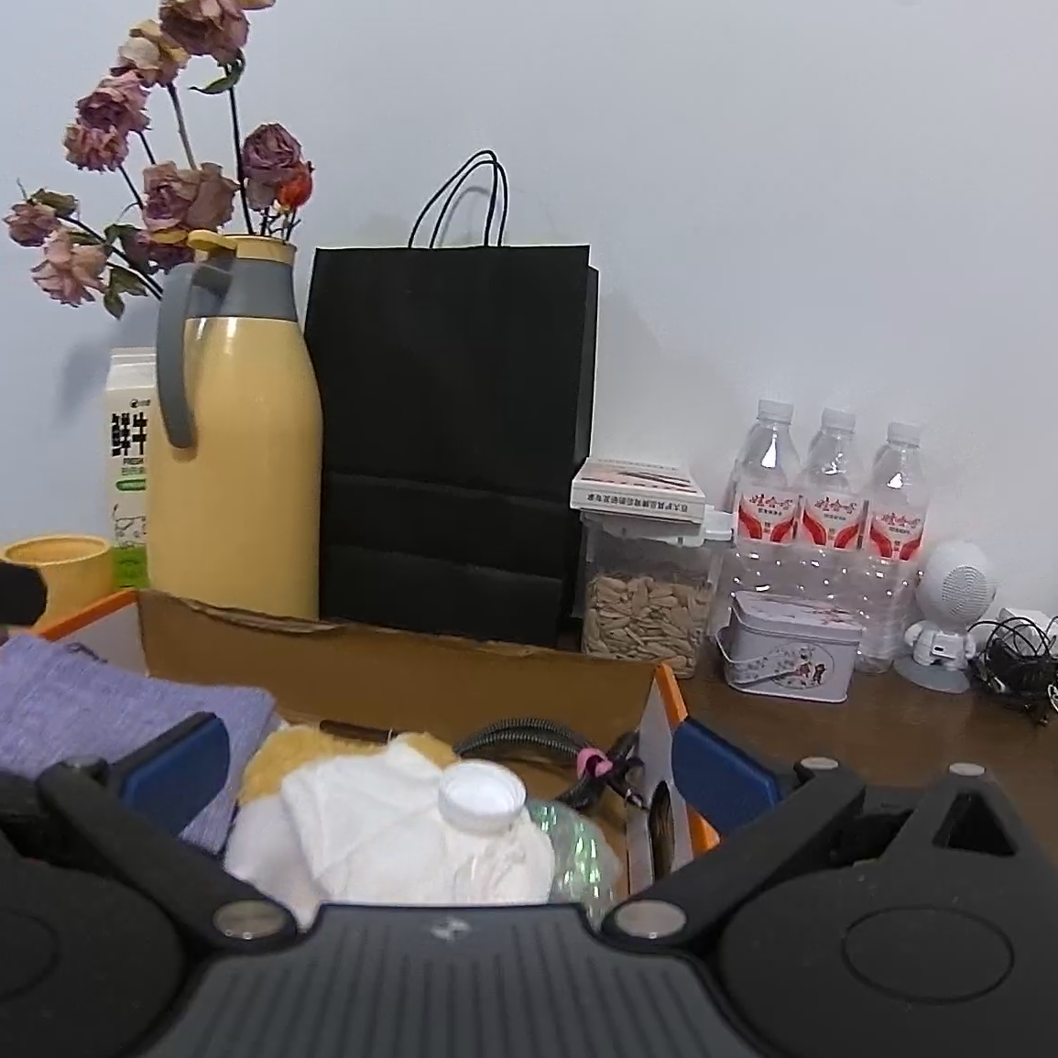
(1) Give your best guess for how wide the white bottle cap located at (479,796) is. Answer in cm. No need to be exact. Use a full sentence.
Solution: The real width of the white bottle cap located at (479,796) is roughly 3 cm.
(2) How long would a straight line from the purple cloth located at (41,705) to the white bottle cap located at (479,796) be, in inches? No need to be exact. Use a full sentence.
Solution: In the real scene, the purple cloth located at (41,705) and the white bottle cap located at (479,796) are separated by 8 in, point to point.
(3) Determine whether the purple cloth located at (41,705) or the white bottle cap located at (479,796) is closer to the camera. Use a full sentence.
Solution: Of the purple cloth located at (41,705) and the white bottle cap located at (479,796), the one in front from the camera's view is the white bottle cap.
